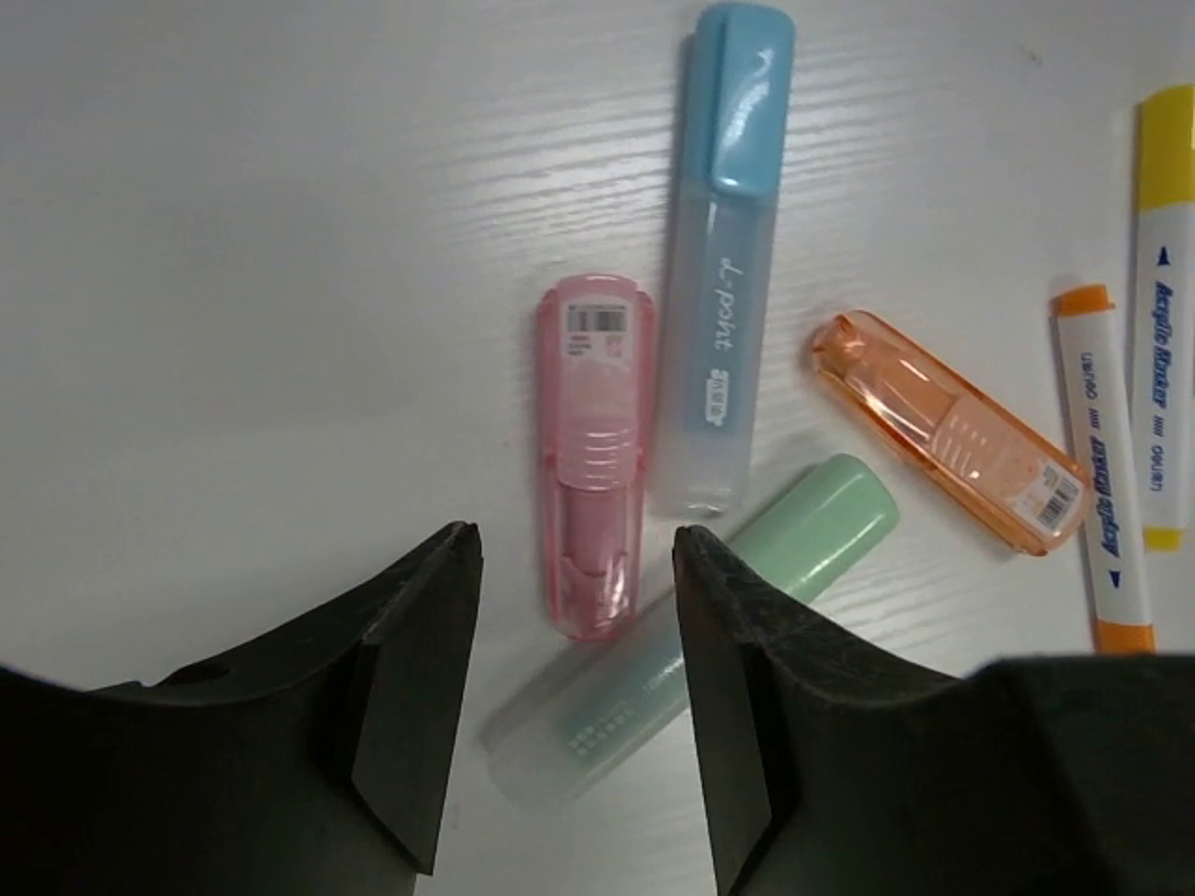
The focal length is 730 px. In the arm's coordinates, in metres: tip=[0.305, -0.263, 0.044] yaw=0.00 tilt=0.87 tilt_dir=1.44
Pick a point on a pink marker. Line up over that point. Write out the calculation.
Pink marker: at (594, 316)
Going straight down, the gripper lands at: (563, 525)
Offset right in the picture ≈ 0.007 m
Offset up in the picture ≈ 0.049 m
Picture right, in the arm's axes = (cos(yaw), sin(yaw)) = (cos(0.00), sin(0.00)) = (1.000, 0.000)
Picture up, in the arm's axes = (-sin(yaw), cos(yaw)) = (0.000, 1.000)
Move = offset right × picture right + offset up × picture up = 0.007 × (1.000, 0.000) + 0.049 × (0.000, 1.000) = (0.007, 0.049) m
New position = tip + move = (0.305, -0.263) + (0.007, 0.049) = (0.312, -0.214) m
Length of the move = √(0.007² + 0.049²) = 0.049 m
Lined up before moving (within 0.02 m)? 0.049 ≥ 0.02, so no
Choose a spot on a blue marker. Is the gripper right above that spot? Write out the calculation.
Blue marker: at (740, 66)
Going straight down, the gripper lands at: (563, 525)
Offset right in the picture ≈ 0.038 m
Offset up in the picture ≈ 0.102 m
Picture right, in the arm's axes = (cos(yaw), sin(yaw)) = (cos(0.00), sin(0.00)) = (1.000, 0.000)
Picture up, in the arm's axes = (-sin(yaw), cos(yaw)) = (0.000, 1.000)
Move = offset right × picture right + offset up × picture up = 0.038 × (1.000, 0.000) + 0.102 × (0.000, 1.000) = (0.038, 0.102) m
New position = tip + move = (0.305, -0.263) + (0.038, 0.102) = (0.343, -0.161) m
Length of the move = √(0.038² + 0.102²) = 0.109 m
Lined up (within 0.02 m)? 0.109 ≥ 0.02, so no
